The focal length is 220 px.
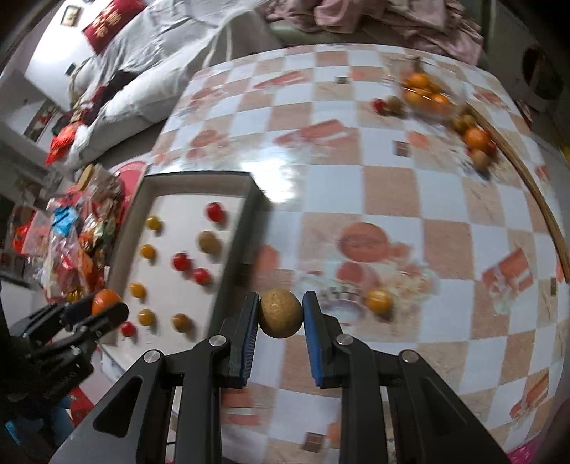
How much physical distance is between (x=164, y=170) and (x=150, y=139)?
1461mm

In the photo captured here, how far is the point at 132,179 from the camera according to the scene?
69.0 centimetres

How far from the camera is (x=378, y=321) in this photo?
0.598 feet

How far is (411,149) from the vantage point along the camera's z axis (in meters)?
0.219

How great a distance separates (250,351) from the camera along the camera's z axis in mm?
80

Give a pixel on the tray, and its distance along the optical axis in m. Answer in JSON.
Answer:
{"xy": [200, 176], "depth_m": 0.262}

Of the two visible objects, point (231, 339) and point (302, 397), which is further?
point (302, 397)

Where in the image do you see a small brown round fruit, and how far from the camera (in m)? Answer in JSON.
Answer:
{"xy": [280, 313], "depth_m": 0.107}

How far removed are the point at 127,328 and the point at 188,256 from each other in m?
0.146

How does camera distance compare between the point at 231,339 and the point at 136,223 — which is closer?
the point at 231,339

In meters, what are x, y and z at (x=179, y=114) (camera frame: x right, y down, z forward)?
(-0.220, -0.283, 0.384)

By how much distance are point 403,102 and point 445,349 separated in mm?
312

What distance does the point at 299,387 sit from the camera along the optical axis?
0.183 m

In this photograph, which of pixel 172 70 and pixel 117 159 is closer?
pixel 172 70

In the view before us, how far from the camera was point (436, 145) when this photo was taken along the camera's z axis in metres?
0.210

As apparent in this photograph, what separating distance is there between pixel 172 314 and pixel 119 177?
0.779m

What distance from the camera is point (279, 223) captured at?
24.0 centimetres

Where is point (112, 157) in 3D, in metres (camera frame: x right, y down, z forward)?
(-1.587, -0.818, 1.509)

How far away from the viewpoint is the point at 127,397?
46 millimetres

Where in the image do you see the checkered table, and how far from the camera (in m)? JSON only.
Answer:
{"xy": [392, 186], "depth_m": 0.215}
